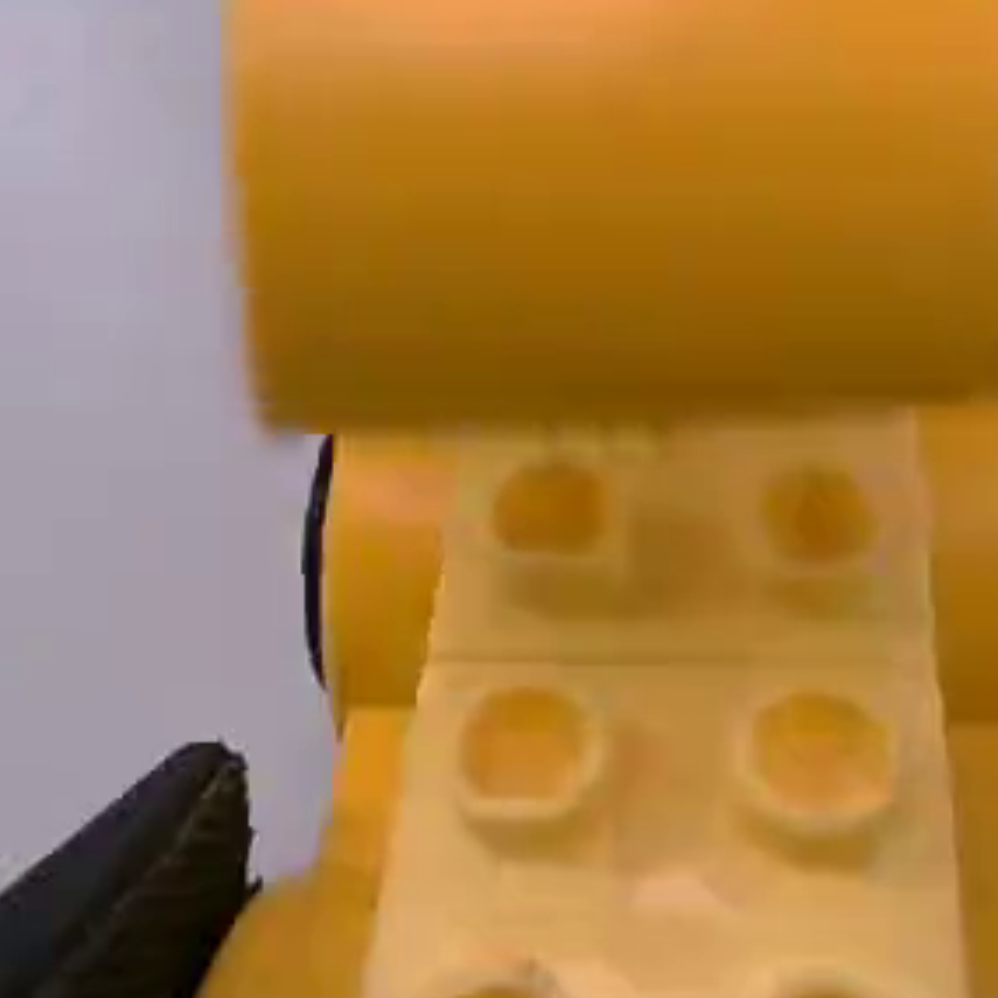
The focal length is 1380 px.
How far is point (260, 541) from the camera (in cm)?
13.9
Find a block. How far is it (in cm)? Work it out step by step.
Pixel: (674, 880)
Edges: (383, 898), (957, 898)
Size in pixels = 957 - 383 = 574 px
Real size ≈ 3.0 cm
Distance from the camera = focal length × real size / size in pixels = 1380 × 3.0 / 574 = 7.2 cm
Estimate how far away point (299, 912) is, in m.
0.078
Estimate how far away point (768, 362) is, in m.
0.058
